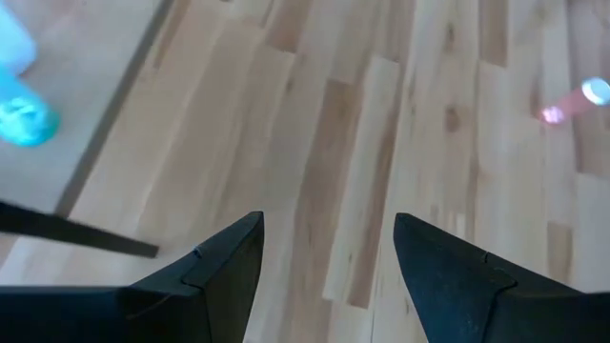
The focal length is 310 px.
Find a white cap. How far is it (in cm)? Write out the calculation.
Pixel: (592, 90)
Edges: (595, 77), (595, 103)
Apparent size = 103 - 77 = 26 px
Real size ≈ 2.7 cm
Depth = focal length × real size / apparent size = 310 × 2.7 / 26 = 32.2 cm
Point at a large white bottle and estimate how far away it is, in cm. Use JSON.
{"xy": [17, 46], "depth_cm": 14.5}
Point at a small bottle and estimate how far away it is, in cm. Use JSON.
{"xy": [29, 119], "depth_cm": 13.4}
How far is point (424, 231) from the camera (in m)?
0.089
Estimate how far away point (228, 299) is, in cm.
6.8
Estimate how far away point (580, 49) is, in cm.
41.9
